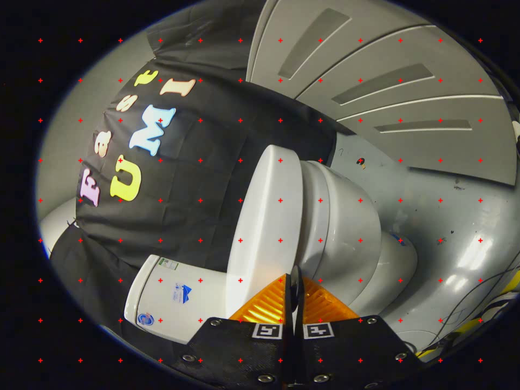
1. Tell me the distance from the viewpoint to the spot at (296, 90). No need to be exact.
25 cm.
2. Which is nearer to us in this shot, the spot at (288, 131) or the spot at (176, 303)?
The spot at (176, 303).
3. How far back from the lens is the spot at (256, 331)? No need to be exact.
6 cm.
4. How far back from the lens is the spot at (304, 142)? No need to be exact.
97 cm.
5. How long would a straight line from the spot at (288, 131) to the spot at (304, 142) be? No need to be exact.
12 cm.
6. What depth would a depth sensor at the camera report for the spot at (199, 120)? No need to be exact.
95 cm.
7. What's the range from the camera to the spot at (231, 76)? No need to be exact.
86 cm.
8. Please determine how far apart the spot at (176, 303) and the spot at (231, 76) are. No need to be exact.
124 cm.
